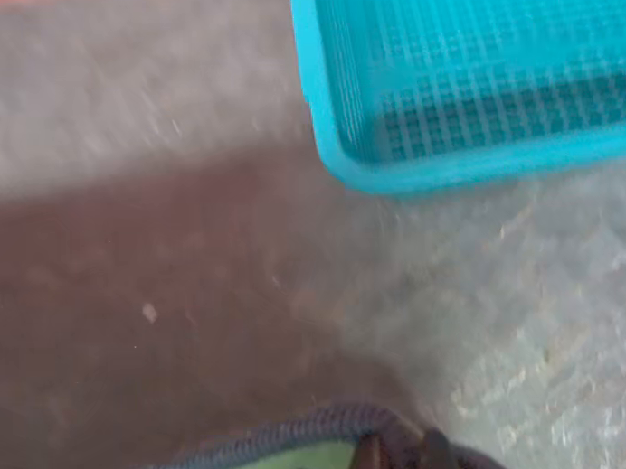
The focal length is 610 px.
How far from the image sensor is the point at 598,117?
0.43 meters

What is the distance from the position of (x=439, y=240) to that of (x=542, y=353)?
0.09 m

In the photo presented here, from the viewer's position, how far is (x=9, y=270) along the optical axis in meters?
0.45

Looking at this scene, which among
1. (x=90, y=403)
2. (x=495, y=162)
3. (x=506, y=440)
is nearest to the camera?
(x=495, y=162)

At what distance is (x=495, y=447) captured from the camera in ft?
1.23

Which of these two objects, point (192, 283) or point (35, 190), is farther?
point (35, 190)

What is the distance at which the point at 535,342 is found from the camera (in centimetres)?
38.9

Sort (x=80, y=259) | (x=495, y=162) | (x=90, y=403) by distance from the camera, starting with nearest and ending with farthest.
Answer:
(x=495, y=162) → (x=90, y=403) → (x=80, y=259)

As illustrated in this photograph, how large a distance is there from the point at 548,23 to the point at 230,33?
26.2cm

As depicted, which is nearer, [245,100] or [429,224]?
[429,224]

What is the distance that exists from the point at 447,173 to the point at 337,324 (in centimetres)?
13.3

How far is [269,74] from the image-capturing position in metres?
0.48

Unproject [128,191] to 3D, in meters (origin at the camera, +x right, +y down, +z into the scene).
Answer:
(-0.129, -0.033, 0.459)

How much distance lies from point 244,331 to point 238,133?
13.8 centimetres

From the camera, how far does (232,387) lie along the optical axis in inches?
15.96

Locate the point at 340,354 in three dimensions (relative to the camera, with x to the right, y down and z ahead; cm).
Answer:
(2.0, 6.8, 40.3)

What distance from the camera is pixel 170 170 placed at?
1.510ft

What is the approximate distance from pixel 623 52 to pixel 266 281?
320 mm

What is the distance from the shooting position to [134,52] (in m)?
0.50

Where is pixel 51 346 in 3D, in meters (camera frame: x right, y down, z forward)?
(-0.162, 0.062, 0.428)

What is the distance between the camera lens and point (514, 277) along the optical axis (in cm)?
40.3

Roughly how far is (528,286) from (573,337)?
0.04 meters

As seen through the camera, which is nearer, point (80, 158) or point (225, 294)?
point (225, 294)
